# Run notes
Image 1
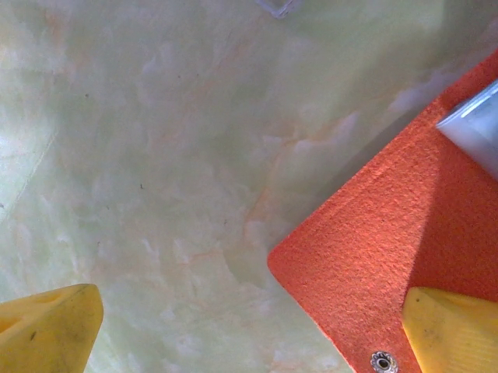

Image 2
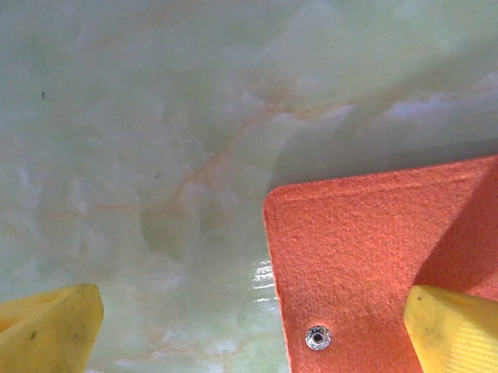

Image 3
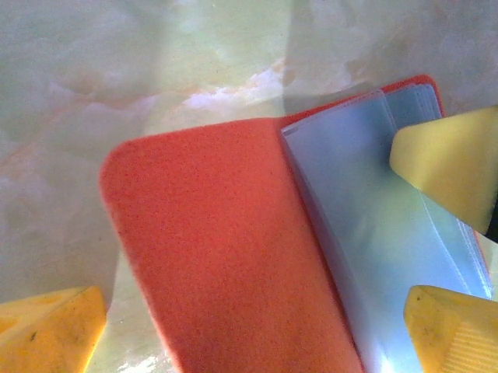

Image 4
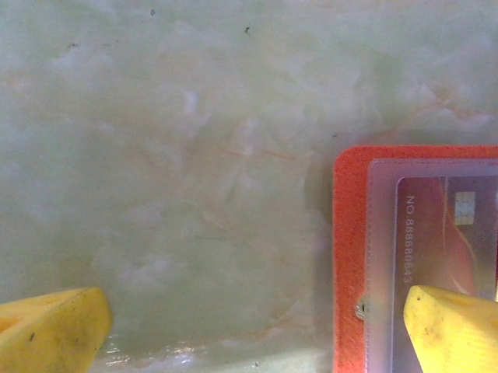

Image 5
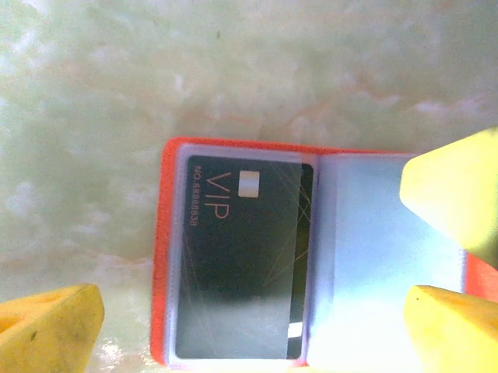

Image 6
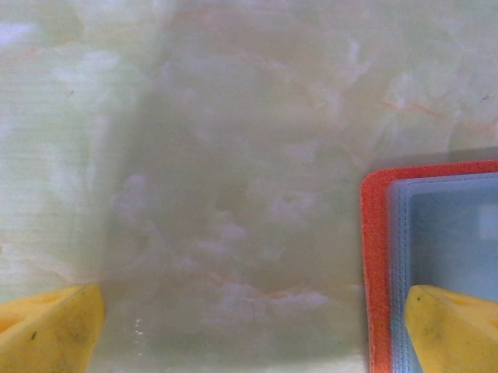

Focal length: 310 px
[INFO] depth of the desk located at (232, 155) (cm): 9.6
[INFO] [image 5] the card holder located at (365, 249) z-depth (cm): 13.1
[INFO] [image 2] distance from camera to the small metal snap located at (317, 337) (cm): 9.7
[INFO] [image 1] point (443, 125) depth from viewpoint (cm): 7.2
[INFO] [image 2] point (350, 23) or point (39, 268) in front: point (350, 23)
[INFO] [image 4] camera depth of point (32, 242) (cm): 8.8
